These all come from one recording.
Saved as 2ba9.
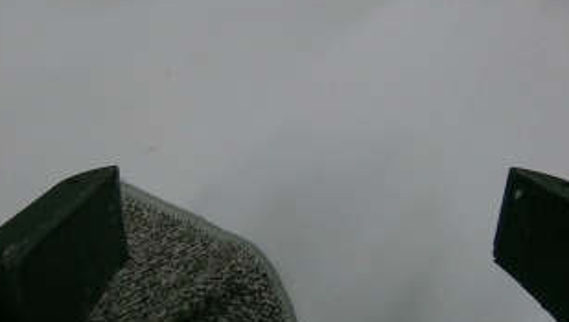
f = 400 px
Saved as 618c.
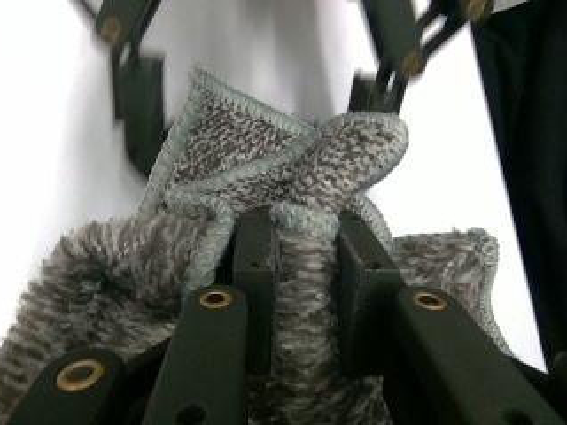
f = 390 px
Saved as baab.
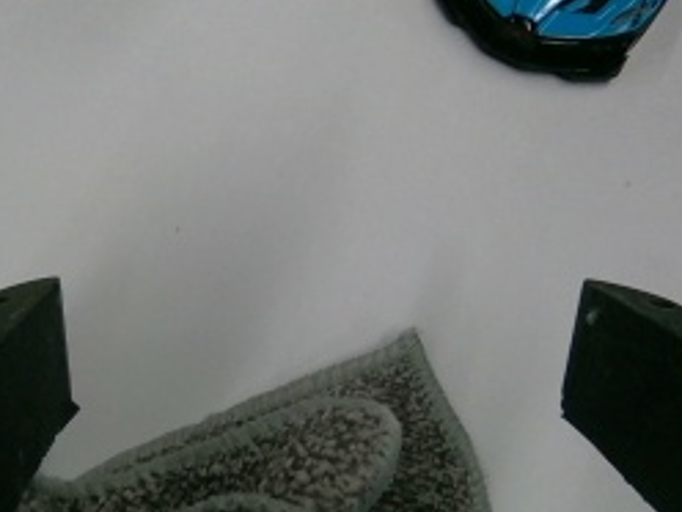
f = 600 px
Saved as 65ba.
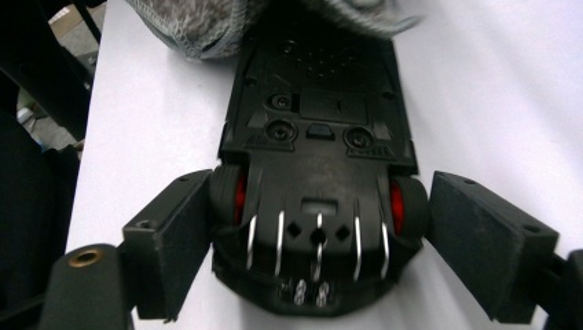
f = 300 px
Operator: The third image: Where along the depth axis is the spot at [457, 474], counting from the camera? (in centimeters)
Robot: Close to 14.4 centimetres.
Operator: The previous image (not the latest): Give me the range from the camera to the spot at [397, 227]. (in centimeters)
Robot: It's 17.8 centimetres away.
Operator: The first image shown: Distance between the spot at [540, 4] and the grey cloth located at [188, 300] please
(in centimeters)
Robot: Straight line: 27.5 centimetres.
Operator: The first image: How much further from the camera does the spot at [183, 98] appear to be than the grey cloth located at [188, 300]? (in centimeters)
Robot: Roughly 7.2 centimetres.
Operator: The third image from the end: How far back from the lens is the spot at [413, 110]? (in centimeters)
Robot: That's 17.9 centimetres.
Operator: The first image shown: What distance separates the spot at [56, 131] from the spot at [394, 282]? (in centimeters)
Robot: Roughly 18.1 centimetres in a straight line.
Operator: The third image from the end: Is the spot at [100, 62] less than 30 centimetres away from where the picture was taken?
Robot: Yes.
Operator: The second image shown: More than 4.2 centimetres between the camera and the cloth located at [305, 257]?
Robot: Yes.
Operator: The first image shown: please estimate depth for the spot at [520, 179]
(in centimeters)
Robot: It's 8.8 centimetres away.
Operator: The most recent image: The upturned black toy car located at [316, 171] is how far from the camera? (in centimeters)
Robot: 8.7 centimetres or so.
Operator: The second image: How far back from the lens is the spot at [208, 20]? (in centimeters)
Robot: Depth: 17.4 centimetres.
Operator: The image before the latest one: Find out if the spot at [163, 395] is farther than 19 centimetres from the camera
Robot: No.
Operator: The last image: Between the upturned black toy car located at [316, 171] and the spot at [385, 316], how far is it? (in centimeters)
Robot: It's about 6.1 centimetres.
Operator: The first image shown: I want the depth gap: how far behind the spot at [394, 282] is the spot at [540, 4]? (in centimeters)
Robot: It's 10.0 centimetres deeper.
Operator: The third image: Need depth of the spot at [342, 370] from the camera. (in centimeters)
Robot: Approximately 15.2 centimetres.
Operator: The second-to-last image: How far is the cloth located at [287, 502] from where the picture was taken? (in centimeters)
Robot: 9.3 centimetres.
